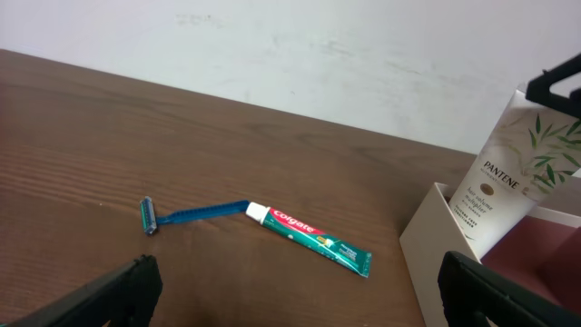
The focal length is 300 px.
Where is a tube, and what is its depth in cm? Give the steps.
Position in the image: (354, 258)
Endpoints: (249, 205), (369, 266)
Span in pixels = sqrt((369 - 249)**2 + (266 - 205)**2) = 135 px
True span ~ 14.5 cm
Depth = focal length * true span / span in pixels = 300 * 14.5 / 135 = 32.2 cm
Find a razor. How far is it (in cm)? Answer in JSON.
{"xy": [196, 213], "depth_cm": 31.9}
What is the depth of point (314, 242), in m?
0.314
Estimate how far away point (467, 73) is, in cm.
56.9
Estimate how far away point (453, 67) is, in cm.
56.4
